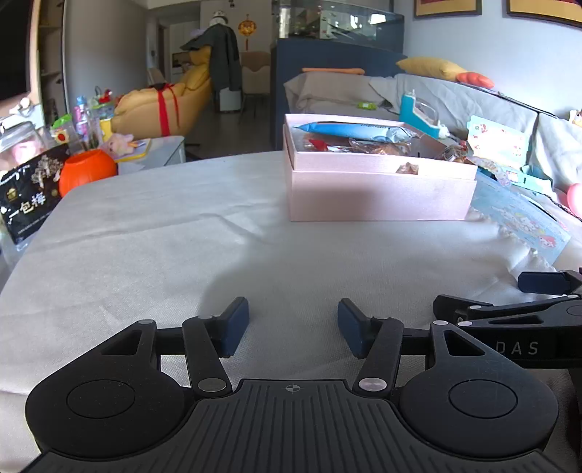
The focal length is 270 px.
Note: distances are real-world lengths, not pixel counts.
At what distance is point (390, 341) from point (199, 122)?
136.45 inches

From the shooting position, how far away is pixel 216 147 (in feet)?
7.040

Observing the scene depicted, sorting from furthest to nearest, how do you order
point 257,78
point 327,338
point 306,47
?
point 257,78, point 306,47, point 327,338

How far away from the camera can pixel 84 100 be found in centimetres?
213.8

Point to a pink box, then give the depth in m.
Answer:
[378, 194], 0.238 m

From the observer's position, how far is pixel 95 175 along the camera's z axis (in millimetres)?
443

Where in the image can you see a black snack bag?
(29, 196)

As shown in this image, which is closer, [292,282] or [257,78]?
[292,282]

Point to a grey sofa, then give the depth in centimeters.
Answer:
[454,98], 103.3 centimeters

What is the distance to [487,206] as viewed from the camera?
1.557 feet

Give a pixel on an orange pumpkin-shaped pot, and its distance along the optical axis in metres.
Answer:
(87,174), 0.430 metres

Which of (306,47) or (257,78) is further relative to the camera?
(257,78)

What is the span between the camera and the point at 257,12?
11.963 ft

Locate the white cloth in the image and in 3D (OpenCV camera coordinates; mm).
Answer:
(163, 236), at (-115, -3, 225)

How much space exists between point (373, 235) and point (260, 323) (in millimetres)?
129

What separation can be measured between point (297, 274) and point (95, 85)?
3.750m

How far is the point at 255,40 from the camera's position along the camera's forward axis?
3962 millimetres

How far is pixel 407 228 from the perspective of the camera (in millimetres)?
244

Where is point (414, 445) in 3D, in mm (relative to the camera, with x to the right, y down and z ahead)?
(24, 40, 38)

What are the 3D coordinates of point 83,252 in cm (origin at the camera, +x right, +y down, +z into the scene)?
(-19.6, 1.1, 20.1)

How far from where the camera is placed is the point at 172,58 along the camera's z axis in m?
4.351

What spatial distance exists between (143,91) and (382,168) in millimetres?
1719

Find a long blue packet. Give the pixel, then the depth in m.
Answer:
(349, 130), 0.317 m
